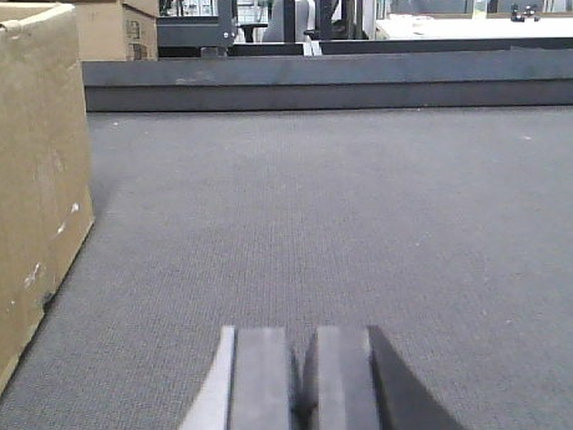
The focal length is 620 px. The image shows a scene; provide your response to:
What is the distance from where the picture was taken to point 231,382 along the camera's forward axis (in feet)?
0.32

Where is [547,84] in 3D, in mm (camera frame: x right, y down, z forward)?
(402, -203, 946)

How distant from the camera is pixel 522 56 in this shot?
93.0 centimetres

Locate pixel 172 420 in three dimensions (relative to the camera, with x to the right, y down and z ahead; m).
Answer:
(-0.060, 0.108, 0.329)

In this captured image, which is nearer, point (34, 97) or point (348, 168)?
point (34, 97)

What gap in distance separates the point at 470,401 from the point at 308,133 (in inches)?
21.02

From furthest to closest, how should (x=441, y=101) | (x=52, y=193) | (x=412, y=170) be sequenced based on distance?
(x=441, y=101)
(x=412, y=170)
(x=52, y=193)

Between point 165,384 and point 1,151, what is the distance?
0.16 meters

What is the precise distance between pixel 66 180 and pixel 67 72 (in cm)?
8.1

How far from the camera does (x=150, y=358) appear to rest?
14.97 inches

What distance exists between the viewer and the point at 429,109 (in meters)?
0.92

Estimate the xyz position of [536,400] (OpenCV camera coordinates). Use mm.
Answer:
(135, 101, 338)

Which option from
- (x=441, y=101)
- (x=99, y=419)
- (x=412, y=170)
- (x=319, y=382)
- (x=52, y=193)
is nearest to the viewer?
(x=319, y=382)

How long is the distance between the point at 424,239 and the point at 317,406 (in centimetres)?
44.6

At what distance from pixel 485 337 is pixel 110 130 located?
0.62 m

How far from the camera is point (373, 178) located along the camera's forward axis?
663 mm

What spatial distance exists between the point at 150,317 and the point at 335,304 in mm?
127

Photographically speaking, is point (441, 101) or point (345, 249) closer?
point (345, 249)

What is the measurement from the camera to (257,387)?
0.10 m

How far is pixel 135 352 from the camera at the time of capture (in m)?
0.39

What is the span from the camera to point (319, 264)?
486 mm

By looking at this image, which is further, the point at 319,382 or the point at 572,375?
the point at 572,375

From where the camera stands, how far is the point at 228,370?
0.10m
